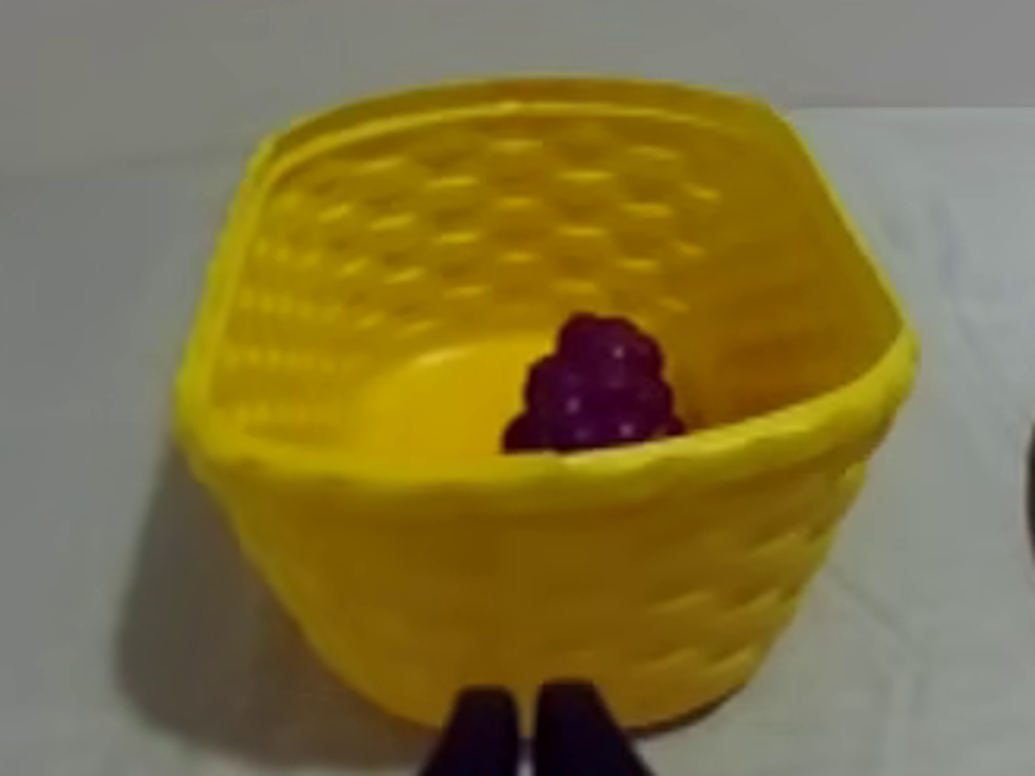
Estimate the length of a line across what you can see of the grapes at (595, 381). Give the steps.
Real size ≈ 4.6 cm
Endpoints: (525, 381), (667, 381)
Size in pixels = 667 − 525 = 142 px
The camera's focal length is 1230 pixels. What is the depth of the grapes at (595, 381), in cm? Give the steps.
Depth = focal length × real size ÷ size in pixels = 1230 × 4.6 ÷ 142 = 39.8 cm
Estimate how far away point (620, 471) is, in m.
0.269
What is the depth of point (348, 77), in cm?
66.6
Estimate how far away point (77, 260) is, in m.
0.610
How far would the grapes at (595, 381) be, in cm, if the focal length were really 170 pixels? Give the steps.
Depth = focal length × real size ÷ size in pixels = 170 × 4.6 ÷ 142 = 5.5 cm
